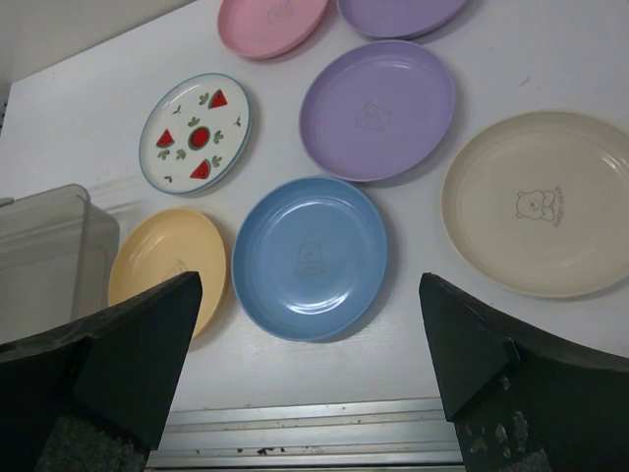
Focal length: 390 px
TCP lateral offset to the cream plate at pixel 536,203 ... Right 23 cm
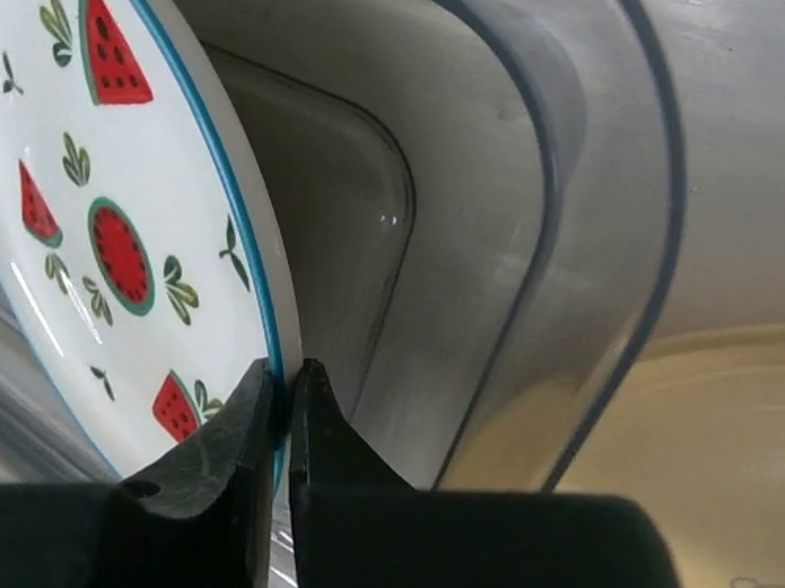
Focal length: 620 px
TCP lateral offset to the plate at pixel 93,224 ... Left 7 cm
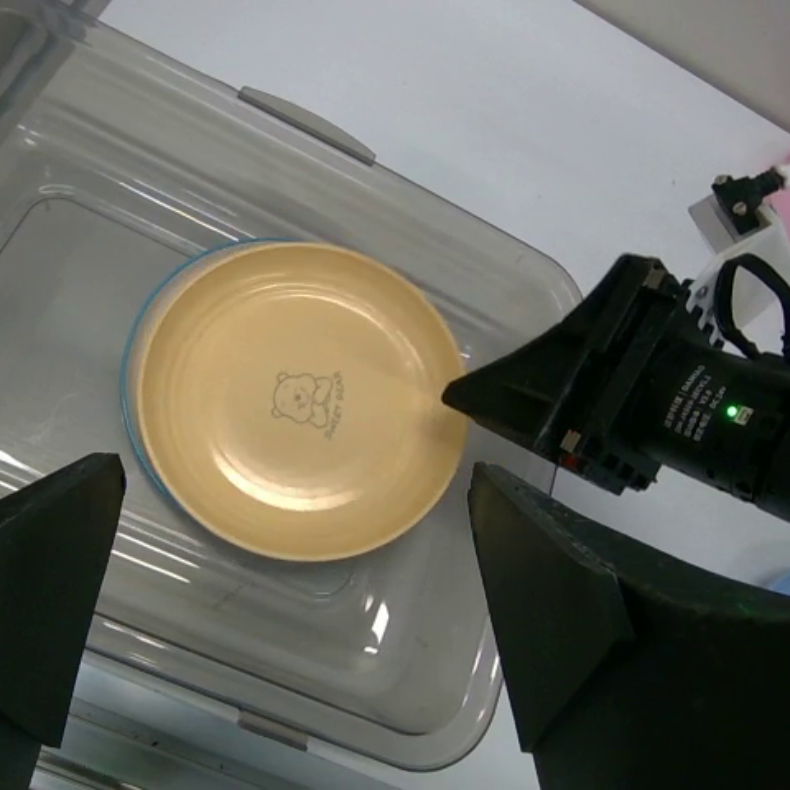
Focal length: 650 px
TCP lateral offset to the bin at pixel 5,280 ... Left 19 cm
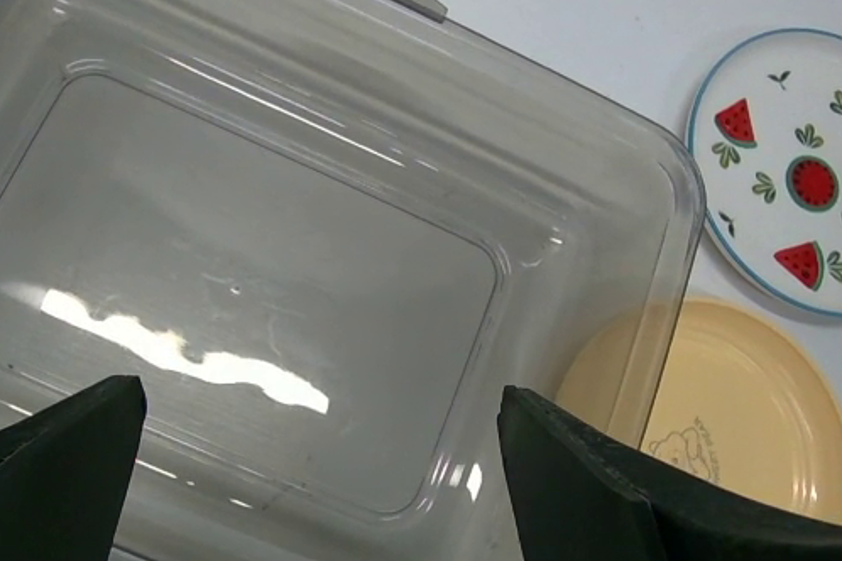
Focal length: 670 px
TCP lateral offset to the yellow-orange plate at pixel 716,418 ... Right 24 cm
